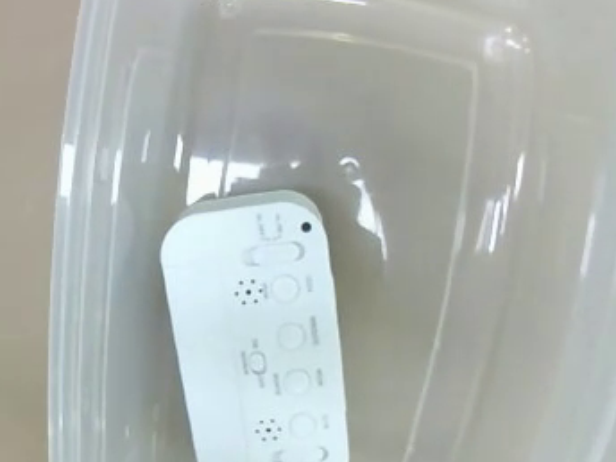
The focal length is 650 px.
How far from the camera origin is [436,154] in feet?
1.031

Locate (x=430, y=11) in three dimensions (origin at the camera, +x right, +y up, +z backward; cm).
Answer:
(6.0, 10.6, -30.0)

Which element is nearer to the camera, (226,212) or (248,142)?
(226,212)

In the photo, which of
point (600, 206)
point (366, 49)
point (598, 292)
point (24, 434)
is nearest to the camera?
point (598, 292)

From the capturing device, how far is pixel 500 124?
0.313 m

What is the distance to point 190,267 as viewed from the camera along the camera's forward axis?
0.899 feet

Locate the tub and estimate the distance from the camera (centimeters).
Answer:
(99,235), 22.6 centimeters

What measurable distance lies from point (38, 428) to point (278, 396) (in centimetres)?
14.8

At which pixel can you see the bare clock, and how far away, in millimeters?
(271, 350), 277 millimeters

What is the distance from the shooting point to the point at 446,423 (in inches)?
13.23

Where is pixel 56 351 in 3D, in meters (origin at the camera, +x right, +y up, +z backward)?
(-0.088, -0.041, -0.213)

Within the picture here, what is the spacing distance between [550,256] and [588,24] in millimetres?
119

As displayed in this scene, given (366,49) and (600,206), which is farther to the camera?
(366,49)

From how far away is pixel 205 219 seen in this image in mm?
271

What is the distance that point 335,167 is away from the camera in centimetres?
31.3

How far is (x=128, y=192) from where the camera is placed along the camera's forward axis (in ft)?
0.976

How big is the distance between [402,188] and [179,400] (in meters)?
0.156

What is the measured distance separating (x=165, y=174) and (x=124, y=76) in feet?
0.285

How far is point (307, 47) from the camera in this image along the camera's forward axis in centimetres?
30.4
